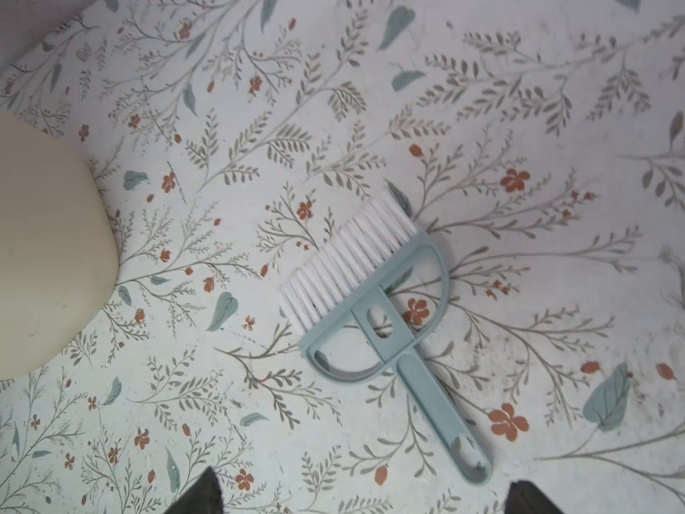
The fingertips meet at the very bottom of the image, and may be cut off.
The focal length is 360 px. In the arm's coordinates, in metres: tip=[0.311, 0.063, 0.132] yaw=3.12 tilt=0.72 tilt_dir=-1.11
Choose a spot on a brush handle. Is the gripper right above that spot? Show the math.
Brush handle: pixel (430, 397)
Where the gripper would land: (442, 426)
Offset right in the picture ≈ -0.006 m
Offset up in the picture ≈ 0.015 m
Picture right, in the arm's axes = (cos(yaw), sin(yaw)) = (cos(3.12), sin(3.12)) = (-1.000, 0.022)
Picture up, in the arm's axes = (-sin(yaw), cos(yaw)) = (-0.022, -1.000)
Move = offset right × picture right + offset up × picture up = -0.006 × (-1.000, 0.022) + 0.015 × (-0.022, -1.000) = (0.006, -0.015) m
Goal = tip + move = (0.311, 0.063) + (0.006, -0.015) = (0.317, 0.048) m
Distance to move = √(0.006² + (-0.015)²) = 0.016 m
Lined up (within 0.02 m)? 0.016 < 0.02, so yes
